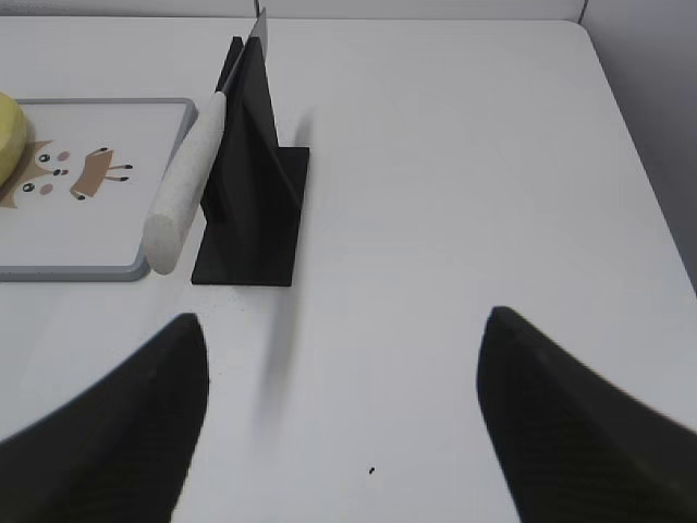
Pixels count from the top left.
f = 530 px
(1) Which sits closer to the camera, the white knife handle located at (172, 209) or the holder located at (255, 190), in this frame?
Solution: the white knife handle
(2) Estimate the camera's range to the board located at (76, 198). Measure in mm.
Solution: 471 mm
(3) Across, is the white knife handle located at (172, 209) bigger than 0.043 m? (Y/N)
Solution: N
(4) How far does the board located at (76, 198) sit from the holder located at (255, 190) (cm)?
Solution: 17.8 cm
